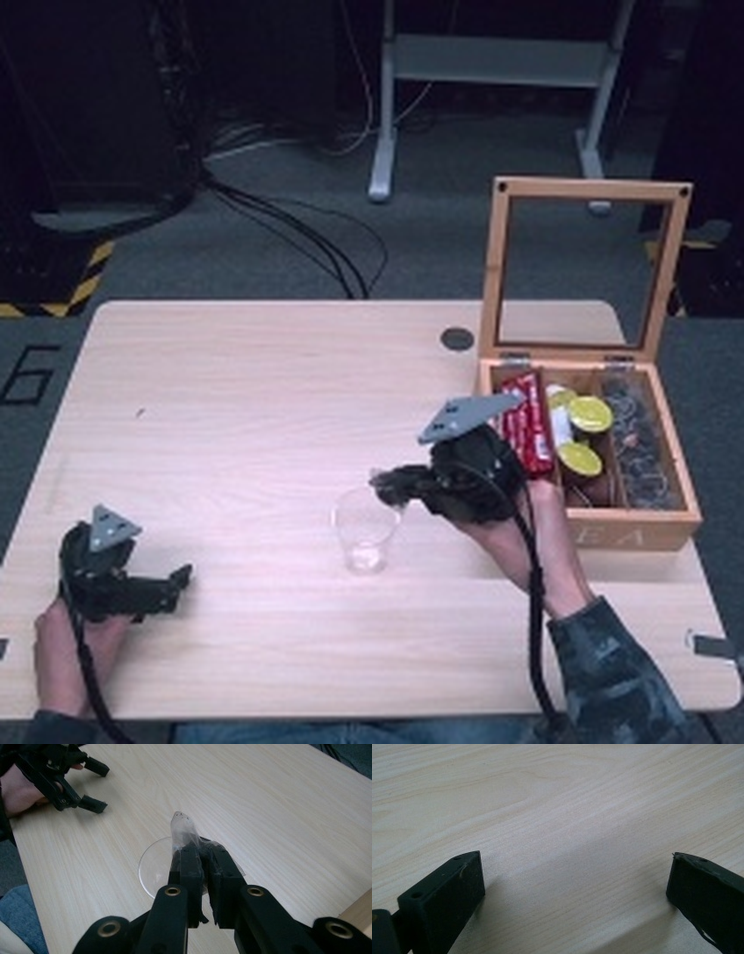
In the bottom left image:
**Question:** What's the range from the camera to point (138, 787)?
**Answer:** 14.5 inches

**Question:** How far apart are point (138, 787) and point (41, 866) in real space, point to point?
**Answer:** 8.3 inches

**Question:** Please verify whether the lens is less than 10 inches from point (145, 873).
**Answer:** Yes

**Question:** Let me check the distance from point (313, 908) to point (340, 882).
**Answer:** 2.4 inches

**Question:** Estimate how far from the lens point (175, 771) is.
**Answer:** 15.2 inches

